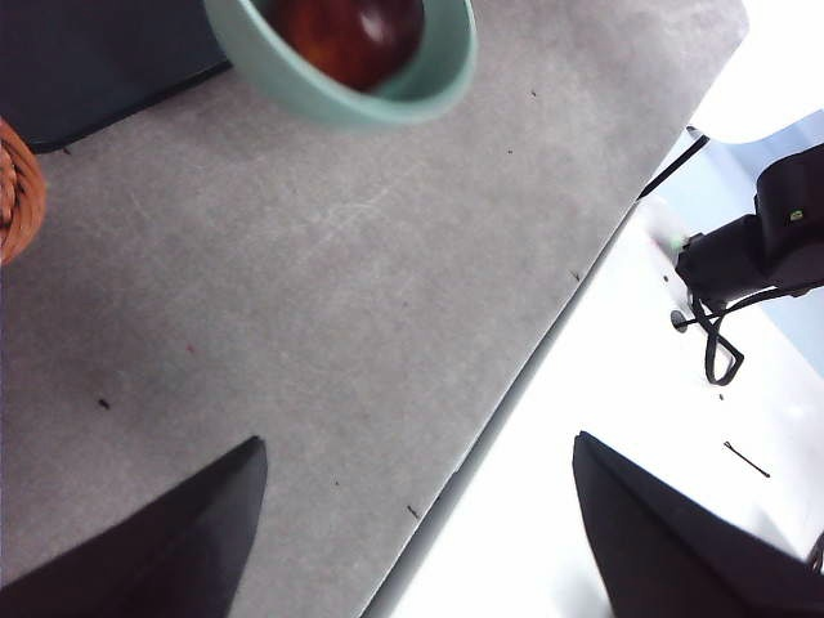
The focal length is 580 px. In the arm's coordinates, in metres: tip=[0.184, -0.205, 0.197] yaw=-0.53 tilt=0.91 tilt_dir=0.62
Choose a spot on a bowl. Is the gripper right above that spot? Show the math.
Bowl: at (341, 103)
Spot straight below the gripper: (246, 527)
Gap right in the image ≈ -0.004 m
Gap up in the image ≈ 0.152 m
Image right, in the arm's axes = (cos(yaw), sin(yaw)) = (cos(-0.53), sin(-0.53)) = (0.863, -0.506)
Image up, in the arm's axes = (-sin(yaw), cos(yaw)) = (0.506, 0.863)
Move = gap right × image right + gap up × image up = -0.004 × (0.863, -0.506) + 0.152 × (0.506, 0.863) = (0.073, 0.133) m
Target = tip + move = (0.184, -0.205) + (0.073, 0.133) = (0.257, -0.072) m
Distance to move = √(0.073² + 0.133²) = 0.152 m
Lined up (within 0.02 m)? 0.152 ≥ 0.02, so no
